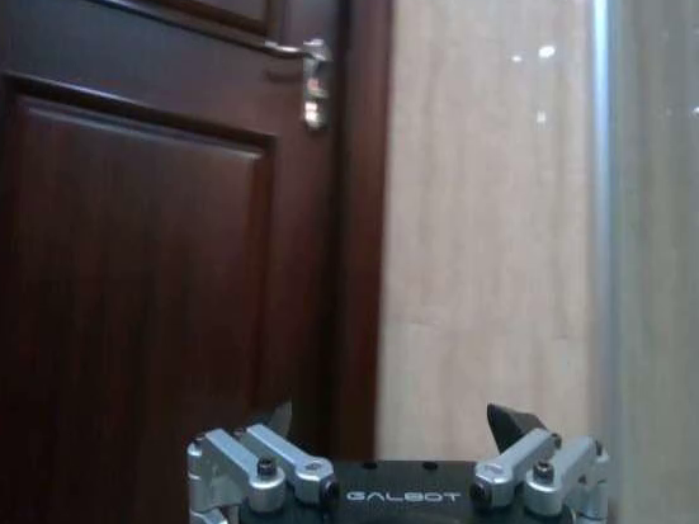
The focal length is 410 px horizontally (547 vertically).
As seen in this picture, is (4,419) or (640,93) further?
(640,93)

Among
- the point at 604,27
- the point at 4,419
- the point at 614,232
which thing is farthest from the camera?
the point at 604,27

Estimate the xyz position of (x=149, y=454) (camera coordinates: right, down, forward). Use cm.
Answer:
(-33.1, 24.0, 69.6)

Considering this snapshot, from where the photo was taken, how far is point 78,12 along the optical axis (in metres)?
0.730

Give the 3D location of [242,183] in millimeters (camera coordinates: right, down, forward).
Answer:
(-195, -109, 779)

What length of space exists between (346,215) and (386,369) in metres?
0.215

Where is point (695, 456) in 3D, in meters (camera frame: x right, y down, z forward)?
(0.800, 0.336, 0.896)

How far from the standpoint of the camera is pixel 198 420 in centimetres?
71.9

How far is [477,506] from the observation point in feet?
0.392

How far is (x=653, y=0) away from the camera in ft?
3.241

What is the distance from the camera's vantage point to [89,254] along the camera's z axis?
0.700m

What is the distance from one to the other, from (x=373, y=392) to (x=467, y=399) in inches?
7.62

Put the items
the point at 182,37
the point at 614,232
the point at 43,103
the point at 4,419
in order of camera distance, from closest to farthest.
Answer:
1. the point at 4,419
2. the point at 43,103
3. the point at 182,37
4. the point at 614,232

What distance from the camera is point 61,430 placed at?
666 mm

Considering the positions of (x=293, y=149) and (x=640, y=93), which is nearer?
(x=293, y=149)

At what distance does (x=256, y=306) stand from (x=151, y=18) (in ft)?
1.406

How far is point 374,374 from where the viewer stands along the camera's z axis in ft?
2.244

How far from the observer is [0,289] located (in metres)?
0.661

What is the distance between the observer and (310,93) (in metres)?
0.820

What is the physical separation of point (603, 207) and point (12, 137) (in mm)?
1094

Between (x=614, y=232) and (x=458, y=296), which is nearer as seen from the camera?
(x=458, y=296)

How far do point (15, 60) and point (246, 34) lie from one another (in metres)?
0.367

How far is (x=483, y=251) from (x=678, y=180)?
59.2 centimetres
